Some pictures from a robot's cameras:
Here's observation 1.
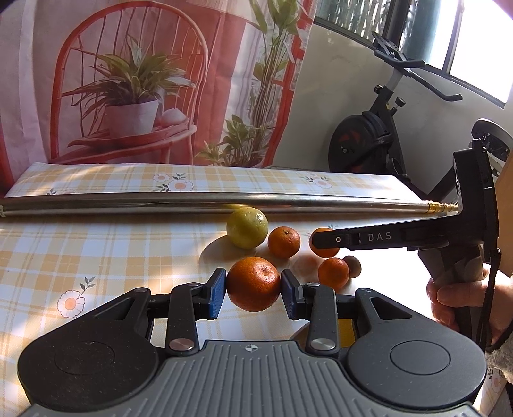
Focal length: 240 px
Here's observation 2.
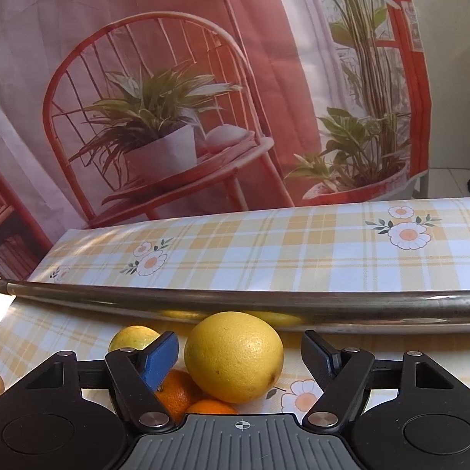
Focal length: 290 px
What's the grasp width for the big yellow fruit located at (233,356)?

Just about 5.5 centimeters.

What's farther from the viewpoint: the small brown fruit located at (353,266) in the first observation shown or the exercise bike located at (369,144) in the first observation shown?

The exercise bike sits farther back.

